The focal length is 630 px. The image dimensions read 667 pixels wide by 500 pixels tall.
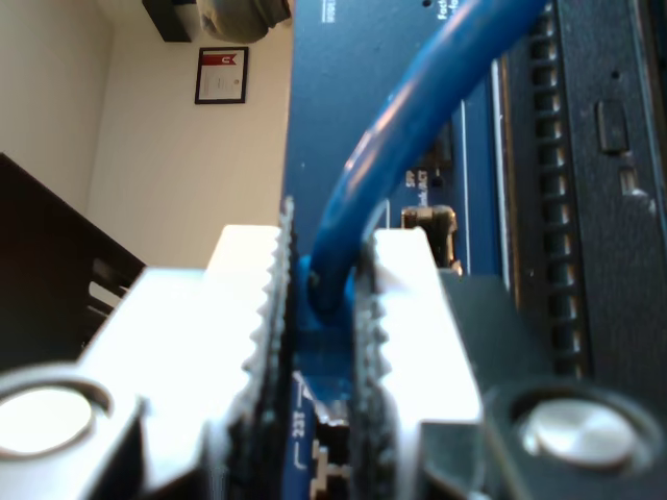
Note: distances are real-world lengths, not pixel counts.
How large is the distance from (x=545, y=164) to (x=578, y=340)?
0.038 meters

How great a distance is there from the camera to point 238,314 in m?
0.082

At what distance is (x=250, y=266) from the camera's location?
95 millimetres

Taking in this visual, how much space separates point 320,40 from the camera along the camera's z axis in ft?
0.547

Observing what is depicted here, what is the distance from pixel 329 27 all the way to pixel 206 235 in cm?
411.5

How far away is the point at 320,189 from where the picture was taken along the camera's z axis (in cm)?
15.1

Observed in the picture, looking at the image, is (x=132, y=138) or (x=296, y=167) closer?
(x=296, y=167)

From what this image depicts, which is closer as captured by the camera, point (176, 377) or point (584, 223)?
point (176, 377)

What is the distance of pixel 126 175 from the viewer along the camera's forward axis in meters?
4.363

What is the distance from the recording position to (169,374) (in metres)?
0.070

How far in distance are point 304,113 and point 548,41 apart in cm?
5.9

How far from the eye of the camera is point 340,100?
0.524ft

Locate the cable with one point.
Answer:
(418,126)

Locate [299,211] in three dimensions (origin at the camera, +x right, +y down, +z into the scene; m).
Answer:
(-0.010, -0.008, 0.149)

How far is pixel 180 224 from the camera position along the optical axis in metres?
4.211

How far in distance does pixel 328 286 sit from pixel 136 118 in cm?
489.0

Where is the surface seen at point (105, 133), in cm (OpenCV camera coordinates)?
(-167.2, -80.9, 454.1)
